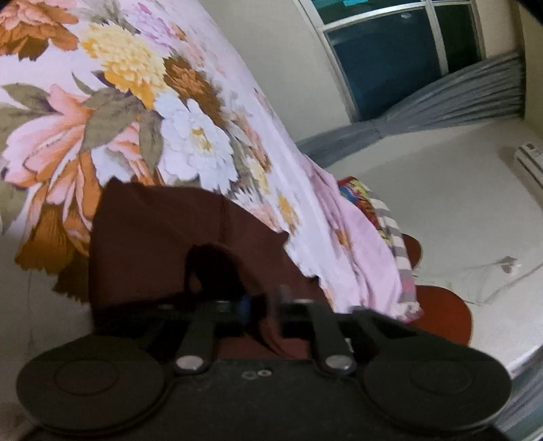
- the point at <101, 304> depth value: 92 mm.
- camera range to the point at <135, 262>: 115 mm.
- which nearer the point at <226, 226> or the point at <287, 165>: The point at <226, 226>.
